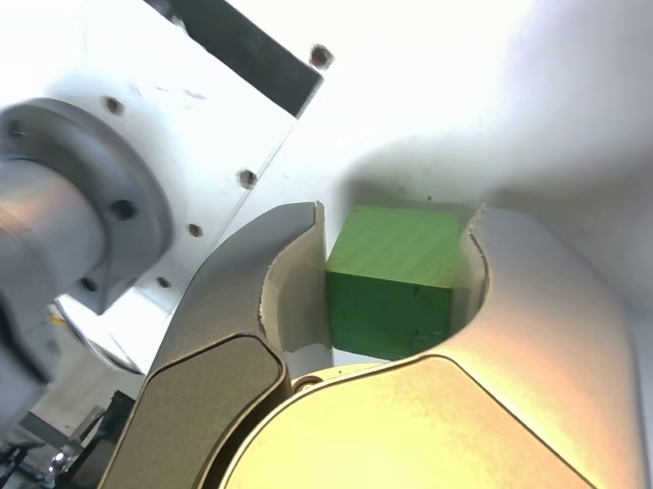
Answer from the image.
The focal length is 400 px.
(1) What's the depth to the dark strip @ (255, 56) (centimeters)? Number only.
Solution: 14.8
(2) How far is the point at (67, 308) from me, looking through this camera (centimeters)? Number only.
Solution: 30.7
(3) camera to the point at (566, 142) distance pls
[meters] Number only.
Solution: 0.133
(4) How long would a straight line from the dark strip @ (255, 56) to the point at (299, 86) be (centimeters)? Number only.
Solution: 1.9
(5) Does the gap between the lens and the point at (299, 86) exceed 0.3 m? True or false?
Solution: false
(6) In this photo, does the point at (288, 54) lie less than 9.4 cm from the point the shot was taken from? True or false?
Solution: false
